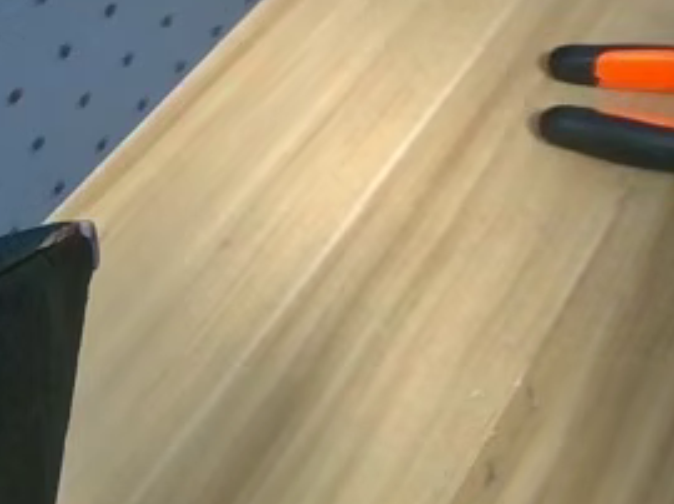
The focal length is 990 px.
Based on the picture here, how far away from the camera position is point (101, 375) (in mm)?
318

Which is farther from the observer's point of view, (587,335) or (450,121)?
(450,121)

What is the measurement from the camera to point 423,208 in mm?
346

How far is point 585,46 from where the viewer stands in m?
0.37

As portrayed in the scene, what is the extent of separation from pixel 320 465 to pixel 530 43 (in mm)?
191

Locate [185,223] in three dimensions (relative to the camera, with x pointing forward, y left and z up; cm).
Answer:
(35.0, 5.3, 1.0)

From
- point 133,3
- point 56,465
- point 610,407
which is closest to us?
point 56,465

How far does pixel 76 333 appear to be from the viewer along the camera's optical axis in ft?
0.33

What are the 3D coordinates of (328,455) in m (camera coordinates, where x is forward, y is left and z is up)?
(0.298, 0.003, -0.060)

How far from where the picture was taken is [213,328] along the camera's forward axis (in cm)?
32.5

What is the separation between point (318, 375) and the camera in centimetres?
31.3

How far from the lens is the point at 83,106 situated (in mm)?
346

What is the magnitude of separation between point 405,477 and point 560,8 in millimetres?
210

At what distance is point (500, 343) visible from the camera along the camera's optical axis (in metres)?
0.31

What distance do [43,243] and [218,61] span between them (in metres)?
0.31

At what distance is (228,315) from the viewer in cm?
32.7

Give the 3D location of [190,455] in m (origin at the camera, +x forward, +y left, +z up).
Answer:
(0.301, 0.044, -0.061)

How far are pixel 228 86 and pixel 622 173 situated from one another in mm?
154

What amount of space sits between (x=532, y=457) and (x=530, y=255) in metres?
0.07

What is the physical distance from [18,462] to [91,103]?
283 millimetres

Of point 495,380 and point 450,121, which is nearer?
point 495,380

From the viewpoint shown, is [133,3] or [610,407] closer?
[610,407]

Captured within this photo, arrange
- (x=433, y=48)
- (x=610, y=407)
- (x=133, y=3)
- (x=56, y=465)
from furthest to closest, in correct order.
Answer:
1. (x=433, y=48)
2. (x=133, y=3)
3. (x=610, y=407)
4. (x=56, y=465)
